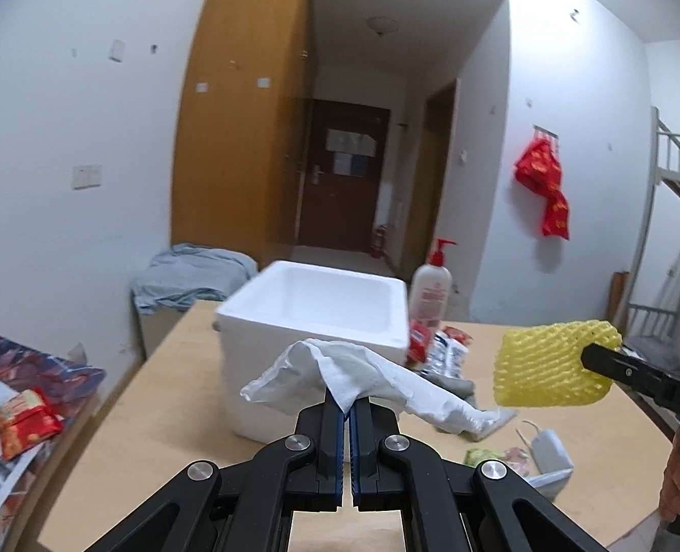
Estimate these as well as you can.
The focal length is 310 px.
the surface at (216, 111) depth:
147 cm
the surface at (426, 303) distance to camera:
59 cm
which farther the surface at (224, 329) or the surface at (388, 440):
the surface at (224, 329)
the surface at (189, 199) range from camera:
162 cm
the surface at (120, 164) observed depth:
104 cm
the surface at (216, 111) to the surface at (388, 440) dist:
184 cm
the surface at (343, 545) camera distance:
20 cm
